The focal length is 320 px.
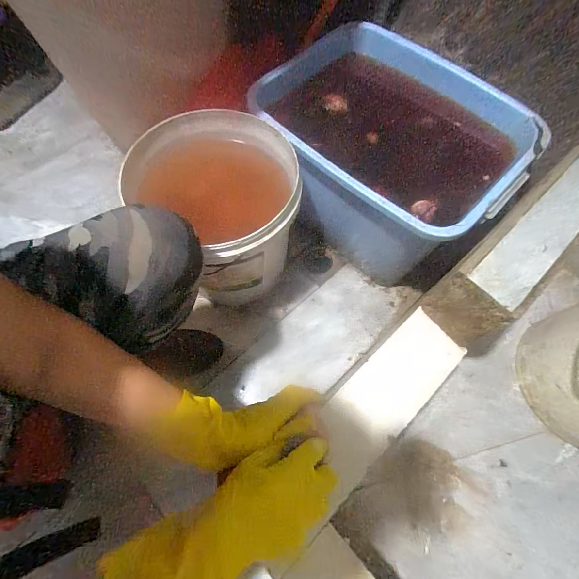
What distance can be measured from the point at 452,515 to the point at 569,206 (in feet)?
1.773

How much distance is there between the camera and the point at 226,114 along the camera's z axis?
1.963 ft

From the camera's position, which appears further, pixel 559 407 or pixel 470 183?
pixel 470 183

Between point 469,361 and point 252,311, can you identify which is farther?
point 252,311

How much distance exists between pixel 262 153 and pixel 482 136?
478 mm

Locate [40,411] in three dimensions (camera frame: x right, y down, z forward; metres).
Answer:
(-0.256, 0.126, 0.330)

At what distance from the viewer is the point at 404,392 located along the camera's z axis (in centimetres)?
49.0

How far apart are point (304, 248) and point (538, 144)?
51.6cm

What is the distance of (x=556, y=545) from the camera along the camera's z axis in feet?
1.801

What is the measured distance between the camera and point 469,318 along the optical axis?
18.85 inches

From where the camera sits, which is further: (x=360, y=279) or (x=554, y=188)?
(x=360, y=279)

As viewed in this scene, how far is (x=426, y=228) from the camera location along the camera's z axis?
51.4cm

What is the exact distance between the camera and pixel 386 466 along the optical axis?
1.879 feet

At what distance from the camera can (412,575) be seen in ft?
1.700

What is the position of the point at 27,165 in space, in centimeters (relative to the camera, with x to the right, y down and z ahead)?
(-81.0, -38.4, 99.1)

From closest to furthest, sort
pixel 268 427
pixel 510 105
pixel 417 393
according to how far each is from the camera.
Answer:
pixel 268 427 → pixel 417 393 → pixel 510 105

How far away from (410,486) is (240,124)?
0.730 metres

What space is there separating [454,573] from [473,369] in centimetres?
34.4

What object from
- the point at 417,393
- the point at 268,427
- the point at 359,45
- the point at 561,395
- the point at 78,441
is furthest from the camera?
the point at 359,45

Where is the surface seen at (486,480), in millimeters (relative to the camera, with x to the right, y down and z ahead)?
(356, 345, 579)

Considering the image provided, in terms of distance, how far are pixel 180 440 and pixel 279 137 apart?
54.2 cm

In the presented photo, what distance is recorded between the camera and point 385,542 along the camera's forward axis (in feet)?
1.748

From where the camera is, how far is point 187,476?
365 mm
